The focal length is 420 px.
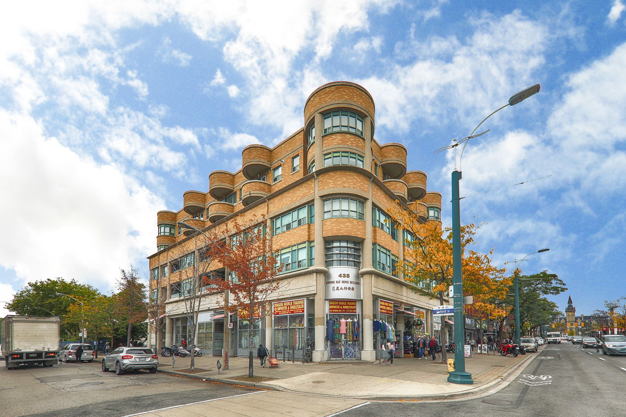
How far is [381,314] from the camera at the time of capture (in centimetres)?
3020

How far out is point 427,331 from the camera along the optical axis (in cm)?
4319

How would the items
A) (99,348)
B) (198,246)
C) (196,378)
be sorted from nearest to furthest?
(196,378), (198,246), (99,348)

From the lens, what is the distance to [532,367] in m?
25.5

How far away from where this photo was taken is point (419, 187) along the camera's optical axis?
4681cm

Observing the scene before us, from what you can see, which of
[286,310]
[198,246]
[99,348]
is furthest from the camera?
[99,348]

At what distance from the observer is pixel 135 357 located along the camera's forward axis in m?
23.5

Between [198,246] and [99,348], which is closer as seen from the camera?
[198,246]

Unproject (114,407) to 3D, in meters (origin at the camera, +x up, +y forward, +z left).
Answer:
(-5.97, 12.54, 5.97)

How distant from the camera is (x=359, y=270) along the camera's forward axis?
1159 inches

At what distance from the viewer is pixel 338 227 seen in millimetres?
29016

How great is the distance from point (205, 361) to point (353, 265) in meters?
13.3

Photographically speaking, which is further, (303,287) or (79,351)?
(79,351)

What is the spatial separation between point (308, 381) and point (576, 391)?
1000 cm

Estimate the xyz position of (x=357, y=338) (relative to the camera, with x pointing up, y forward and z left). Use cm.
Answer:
(-870, 2798, -301)

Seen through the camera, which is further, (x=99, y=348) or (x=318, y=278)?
(x=99, y=348)

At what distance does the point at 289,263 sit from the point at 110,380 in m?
15.1

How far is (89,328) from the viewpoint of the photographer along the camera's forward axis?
151ft

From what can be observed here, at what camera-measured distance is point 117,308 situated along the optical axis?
4356 cm

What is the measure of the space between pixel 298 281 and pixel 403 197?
14903 millimetres

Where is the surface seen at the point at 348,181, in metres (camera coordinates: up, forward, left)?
(1.91, 29.77, -2.55)

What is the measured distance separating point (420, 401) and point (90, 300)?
5541cm

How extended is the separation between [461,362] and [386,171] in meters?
27.7
